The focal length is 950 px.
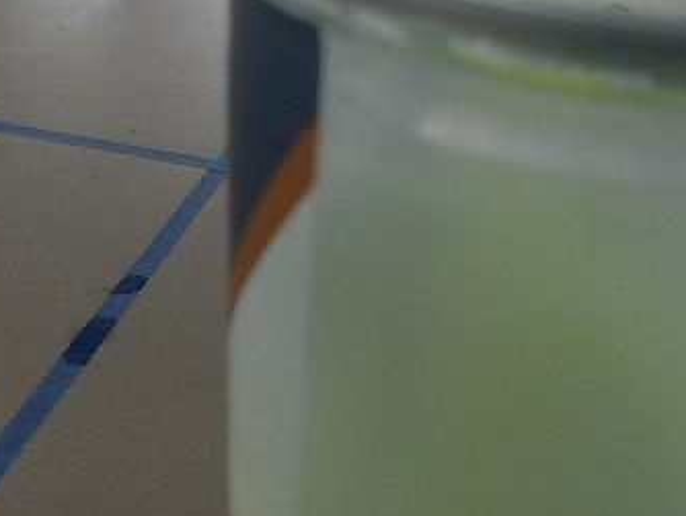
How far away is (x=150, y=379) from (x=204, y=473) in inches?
1.99

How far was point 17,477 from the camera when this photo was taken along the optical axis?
30.9cm

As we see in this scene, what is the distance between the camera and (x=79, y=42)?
0.620m

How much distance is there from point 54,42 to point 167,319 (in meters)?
0.309

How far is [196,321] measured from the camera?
1.257 feet

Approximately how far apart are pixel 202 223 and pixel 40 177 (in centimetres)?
8.8

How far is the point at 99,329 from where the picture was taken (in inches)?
14.72

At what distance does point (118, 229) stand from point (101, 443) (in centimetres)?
13.5

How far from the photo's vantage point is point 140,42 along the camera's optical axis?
63.1cm

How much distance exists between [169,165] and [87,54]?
0.158 meters

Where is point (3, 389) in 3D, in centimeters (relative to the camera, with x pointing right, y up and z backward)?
(-11.7, -4.5, -34.2)

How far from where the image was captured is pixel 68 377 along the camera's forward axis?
1.149ft

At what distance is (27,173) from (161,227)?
8.0 centimetres

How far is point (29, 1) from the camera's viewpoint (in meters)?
0.680

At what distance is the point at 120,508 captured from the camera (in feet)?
0.988

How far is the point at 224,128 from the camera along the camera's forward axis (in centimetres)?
53.4

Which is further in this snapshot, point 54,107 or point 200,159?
point 54,107

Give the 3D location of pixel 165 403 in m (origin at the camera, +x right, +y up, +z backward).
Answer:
(-0.062, -0.050, -0.342)

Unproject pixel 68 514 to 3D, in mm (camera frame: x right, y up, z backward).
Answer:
(-82, -76, -298)
